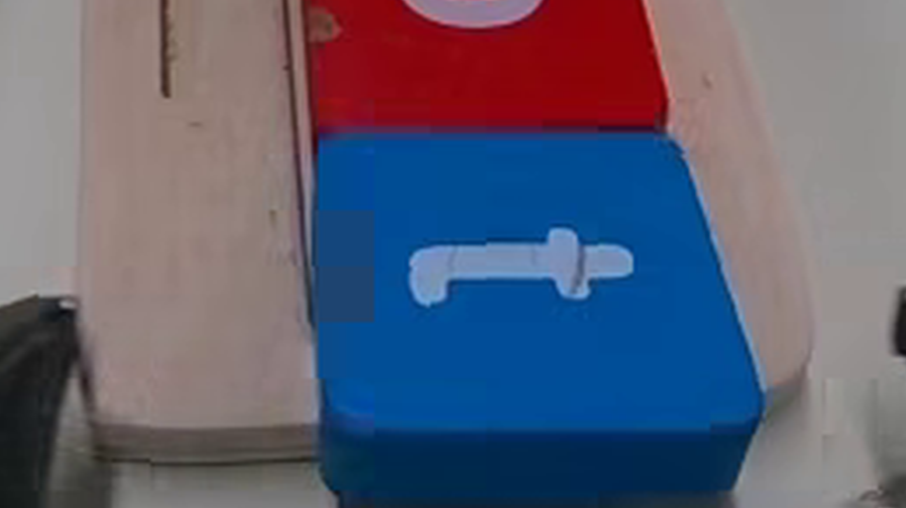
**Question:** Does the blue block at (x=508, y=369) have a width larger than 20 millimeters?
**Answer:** Yes.

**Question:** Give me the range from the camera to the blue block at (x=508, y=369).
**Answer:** 9.7 centimeters.

